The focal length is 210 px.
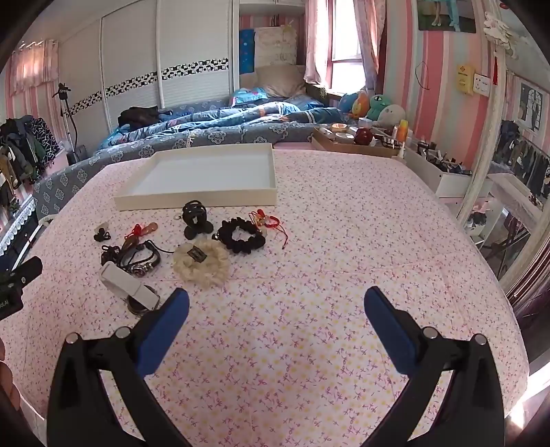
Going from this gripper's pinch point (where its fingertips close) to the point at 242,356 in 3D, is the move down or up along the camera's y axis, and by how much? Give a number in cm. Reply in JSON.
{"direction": "down", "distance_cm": 8.9}

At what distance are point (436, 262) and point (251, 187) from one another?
1.209 ft

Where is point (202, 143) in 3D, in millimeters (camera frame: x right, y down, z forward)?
(-325, -365, 851)

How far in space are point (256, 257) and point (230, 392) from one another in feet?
0.57

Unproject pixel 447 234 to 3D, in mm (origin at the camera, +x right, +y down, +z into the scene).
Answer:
(337, 17, 316)

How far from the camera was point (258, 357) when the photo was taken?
0.573ft

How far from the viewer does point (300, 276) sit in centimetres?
25.4

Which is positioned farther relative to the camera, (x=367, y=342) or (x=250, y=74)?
(x=250, y=74)

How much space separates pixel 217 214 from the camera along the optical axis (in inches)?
13.78

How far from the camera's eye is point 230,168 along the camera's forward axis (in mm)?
482

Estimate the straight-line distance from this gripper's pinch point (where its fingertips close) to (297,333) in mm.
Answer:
101

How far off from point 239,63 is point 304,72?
86.9 centimetres

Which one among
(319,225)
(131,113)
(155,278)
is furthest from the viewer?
(131,113)

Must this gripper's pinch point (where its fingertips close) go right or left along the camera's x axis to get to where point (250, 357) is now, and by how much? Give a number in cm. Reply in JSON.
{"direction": "left", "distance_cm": 2.5}

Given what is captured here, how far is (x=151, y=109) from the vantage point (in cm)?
193.8

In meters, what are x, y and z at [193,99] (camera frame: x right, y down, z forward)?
(-1.074, -1.654, 2.274)

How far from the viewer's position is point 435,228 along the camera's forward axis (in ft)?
1.08

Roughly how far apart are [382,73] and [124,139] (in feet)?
7.04

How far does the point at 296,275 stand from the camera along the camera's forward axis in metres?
0.26

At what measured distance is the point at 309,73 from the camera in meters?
1.86

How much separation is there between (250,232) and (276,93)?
8.112 ft

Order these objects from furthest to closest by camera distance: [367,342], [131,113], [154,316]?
[131,113], [367,342], [154,316]

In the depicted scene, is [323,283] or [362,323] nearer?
[362,323]

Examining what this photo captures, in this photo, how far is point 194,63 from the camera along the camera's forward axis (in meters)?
1.96

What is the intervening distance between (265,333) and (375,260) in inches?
7.11

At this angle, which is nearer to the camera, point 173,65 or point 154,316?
point 154,316

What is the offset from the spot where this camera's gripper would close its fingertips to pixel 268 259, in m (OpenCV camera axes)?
(-0.011, 0.007, 0.148)
